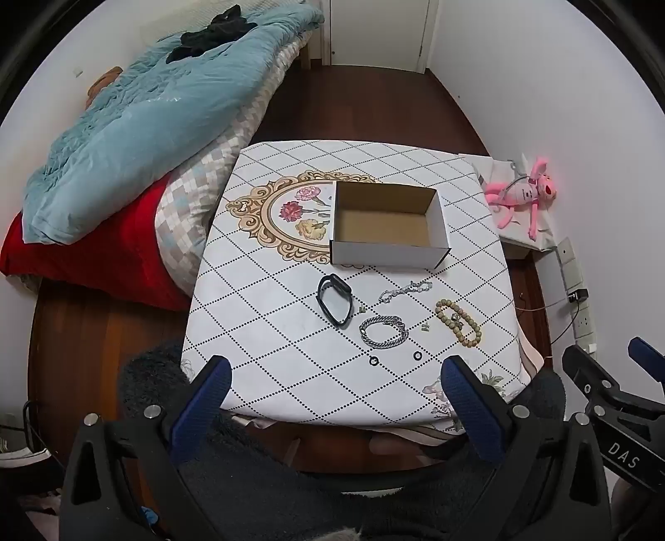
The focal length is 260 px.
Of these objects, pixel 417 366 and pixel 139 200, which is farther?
pixel 139 200

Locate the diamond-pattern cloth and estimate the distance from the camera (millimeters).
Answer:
(258, 316), 379 millimeters

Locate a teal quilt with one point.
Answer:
(137,121)

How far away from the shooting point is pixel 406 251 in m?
0.36

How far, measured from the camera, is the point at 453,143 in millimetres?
1232

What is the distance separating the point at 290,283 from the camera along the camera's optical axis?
401mm

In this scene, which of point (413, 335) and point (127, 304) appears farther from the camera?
point (127, 304)

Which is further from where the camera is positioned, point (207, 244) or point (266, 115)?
point (266, 115)

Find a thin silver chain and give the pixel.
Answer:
(405, 290)

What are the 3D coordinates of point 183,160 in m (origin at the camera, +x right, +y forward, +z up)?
(-0.343, 0.460, 0.278)

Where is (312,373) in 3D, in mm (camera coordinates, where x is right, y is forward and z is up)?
(-31, 348, -129)

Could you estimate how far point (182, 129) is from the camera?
1.336 ft

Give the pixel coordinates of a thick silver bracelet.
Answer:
(383, 332)

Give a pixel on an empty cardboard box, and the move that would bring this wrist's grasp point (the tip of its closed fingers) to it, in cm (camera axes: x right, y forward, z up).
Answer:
(389,225), offset (9.8, 31.1, 13.7)

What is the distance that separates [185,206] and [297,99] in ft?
4.66

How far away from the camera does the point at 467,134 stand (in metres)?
1.25

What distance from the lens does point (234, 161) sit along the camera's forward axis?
552 millimetres

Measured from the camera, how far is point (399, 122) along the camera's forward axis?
128.3cm

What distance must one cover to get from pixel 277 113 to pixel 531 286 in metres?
1.66

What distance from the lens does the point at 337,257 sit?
39.4cm

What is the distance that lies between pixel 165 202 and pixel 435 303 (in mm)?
547

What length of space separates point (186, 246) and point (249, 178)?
0.19 meters

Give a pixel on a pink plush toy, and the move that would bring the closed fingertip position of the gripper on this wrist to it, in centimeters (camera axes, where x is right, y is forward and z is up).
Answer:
[524,196], offset (71.7, 59.5, 36.0)
